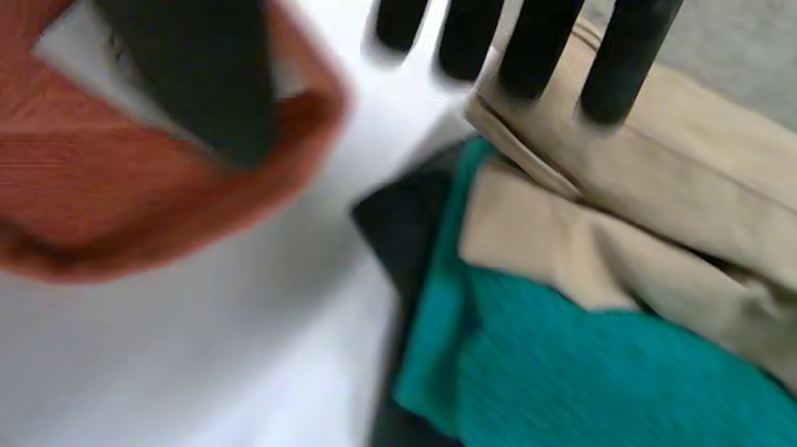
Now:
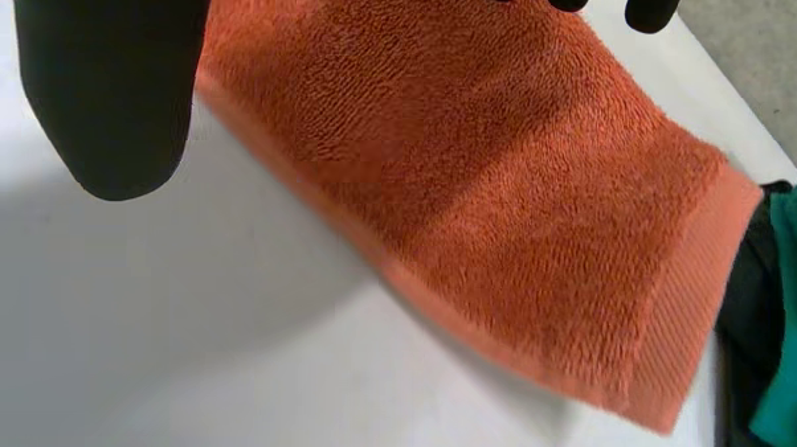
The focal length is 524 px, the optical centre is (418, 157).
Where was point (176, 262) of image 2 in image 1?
out of view
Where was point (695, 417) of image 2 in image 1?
[346, 393]
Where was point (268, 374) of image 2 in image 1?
out of view
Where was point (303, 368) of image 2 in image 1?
out of view
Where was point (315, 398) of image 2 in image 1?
out of view
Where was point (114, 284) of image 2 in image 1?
out of view
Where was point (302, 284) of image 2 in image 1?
out of view
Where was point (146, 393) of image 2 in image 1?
out of view
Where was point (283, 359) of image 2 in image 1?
out of view
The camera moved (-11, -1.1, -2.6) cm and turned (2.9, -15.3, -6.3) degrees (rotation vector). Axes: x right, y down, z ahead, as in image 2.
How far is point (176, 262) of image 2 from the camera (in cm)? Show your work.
Same point in image 1: out of view, so can't triangulate
Estimated depth ≈ 15.3 cm
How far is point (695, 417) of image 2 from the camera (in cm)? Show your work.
Same point in image 1: (346, 393)
Lens distortion: small
Corrected for the turn = (346, 393) rotated by (-2.9, 15.3, 6.3) degrees = (459, 422)
Parallax in x = 459 - 695 = -236 px
Pixels from centre = 459 - 418 = 41 px
Depth = (focal length * move right - pixels from centre * move ahead) / parallax = (524 * (-11) - 41 * (-2.6)) / (-236) = (-5764 - (-106.6)) / (-236) = -5657.4 / (-236) = 24.0 cm
